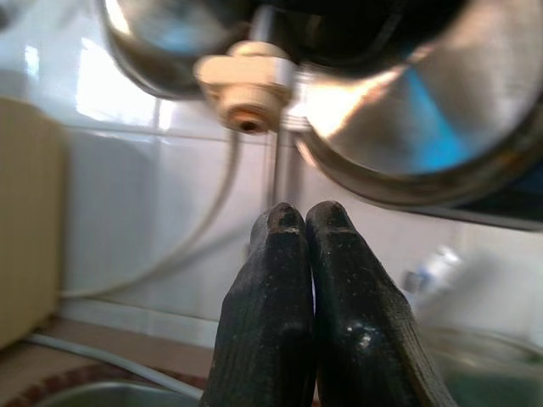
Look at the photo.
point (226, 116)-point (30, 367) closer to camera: point (226, 116)
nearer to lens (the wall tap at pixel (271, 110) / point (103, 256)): the wall tap at pixel (271, 110)
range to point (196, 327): 45.2 cm
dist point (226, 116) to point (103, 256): 34.0 cm
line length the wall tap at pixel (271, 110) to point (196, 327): 34.4 cm
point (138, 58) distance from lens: 34.0 cm
